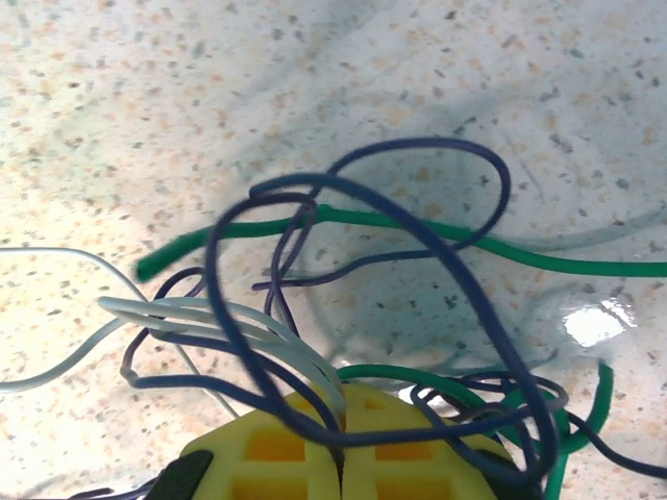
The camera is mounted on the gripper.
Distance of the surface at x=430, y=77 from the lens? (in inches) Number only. 3.5
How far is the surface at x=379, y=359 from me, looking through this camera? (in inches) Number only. 4.2
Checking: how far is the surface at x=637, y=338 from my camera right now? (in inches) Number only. 3.6
